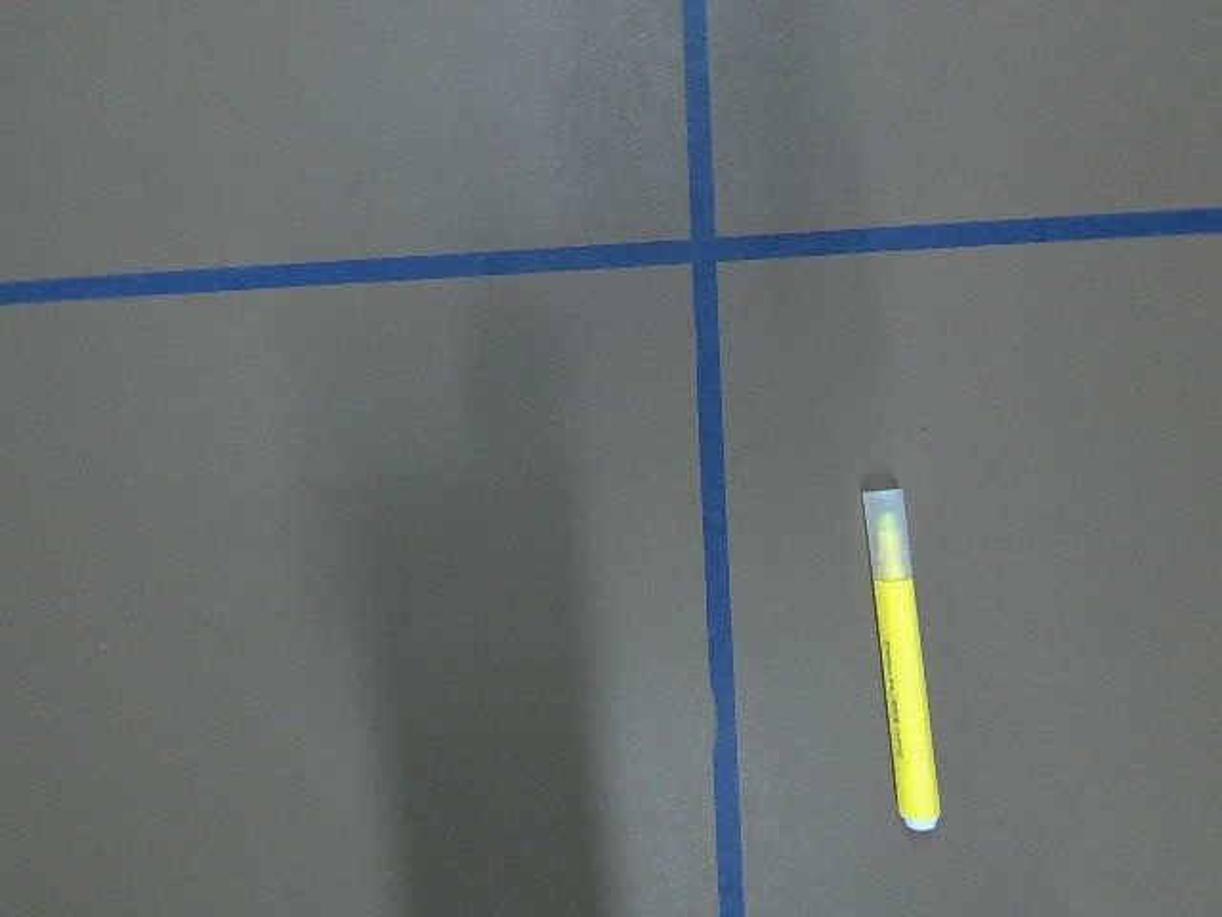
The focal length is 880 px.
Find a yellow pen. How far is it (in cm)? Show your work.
Pixel: (904, 663)
Endpoints: (882, 490), (921, 831)
Size in pixels = √((921 − 882)² + (831 − 490)²) = 343 px
Physical size ≈ 13.7 cm
Depth = focal length × physical size ÷ size in pixels = 880 × 13.7 ÷ 343 = 35.1 cm
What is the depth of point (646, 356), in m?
0.37
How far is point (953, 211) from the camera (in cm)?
36.3
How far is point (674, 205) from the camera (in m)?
0.37
